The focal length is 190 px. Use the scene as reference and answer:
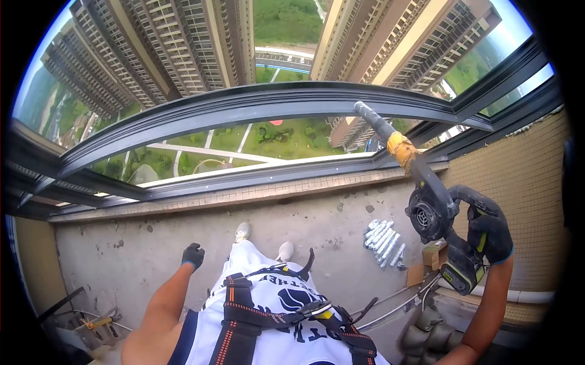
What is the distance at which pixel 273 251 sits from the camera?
144.9cm

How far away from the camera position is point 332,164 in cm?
132.2

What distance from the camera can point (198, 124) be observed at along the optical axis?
0.453 m

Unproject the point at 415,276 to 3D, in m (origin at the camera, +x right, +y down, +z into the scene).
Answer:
(1.232, 0.901, 1.362)

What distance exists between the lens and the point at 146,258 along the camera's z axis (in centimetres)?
124.0

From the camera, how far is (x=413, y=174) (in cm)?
33.0

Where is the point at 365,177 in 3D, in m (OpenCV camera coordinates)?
(0.595, -0.054, 1.388)

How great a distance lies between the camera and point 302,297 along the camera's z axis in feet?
1.055

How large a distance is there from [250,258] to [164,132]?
526 millimetres

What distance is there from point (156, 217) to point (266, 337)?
166.3cm

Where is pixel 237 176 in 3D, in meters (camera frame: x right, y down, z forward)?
(-0.351, -0.051, 1.228)

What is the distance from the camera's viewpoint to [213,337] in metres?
0.147

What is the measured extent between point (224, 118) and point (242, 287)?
404 millimetres

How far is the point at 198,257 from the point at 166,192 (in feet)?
2.820

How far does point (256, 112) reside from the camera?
455mm

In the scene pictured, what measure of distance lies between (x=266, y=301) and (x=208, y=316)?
0.108 m

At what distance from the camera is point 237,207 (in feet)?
4.728

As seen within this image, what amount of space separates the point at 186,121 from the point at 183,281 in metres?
0.477
